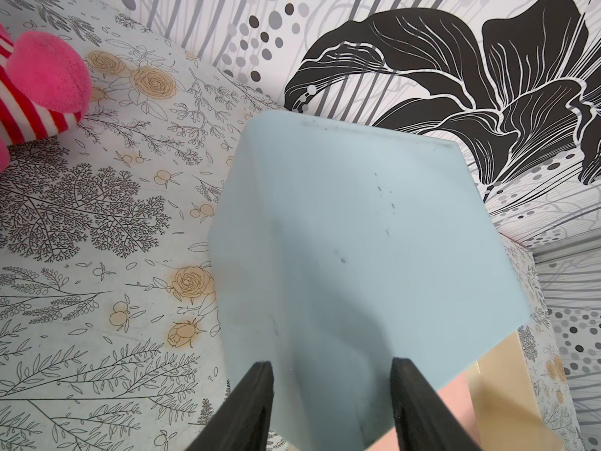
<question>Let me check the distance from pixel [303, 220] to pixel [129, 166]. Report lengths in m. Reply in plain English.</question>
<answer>The segment joining pixel [303, 220] and pixel [129, 166] has a length of 0.212 meters.</answer>
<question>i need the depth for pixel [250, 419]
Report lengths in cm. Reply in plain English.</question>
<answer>Looking through the camera, pixel [250, 419] is about 7.2 centimeters away.</answer>
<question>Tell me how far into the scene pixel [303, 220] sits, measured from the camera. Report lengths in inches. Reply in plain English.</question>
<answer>Measured from the camera, pixel [303, 220] is 4.3 inches away.</answer>
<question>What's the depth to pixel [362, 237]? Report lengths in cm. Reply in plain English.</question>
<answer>Pixel [362, 237] lies at roughly 11.9 centimeters from the camera.</answer>
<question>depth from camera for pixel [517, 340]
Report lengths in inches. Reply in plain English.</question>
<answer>The estimated depth of pixel [517, 340] from the camera is 12.1 inches.</answer>
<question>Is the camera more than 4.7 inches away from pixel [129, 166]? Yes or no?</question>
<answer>yes</answer>
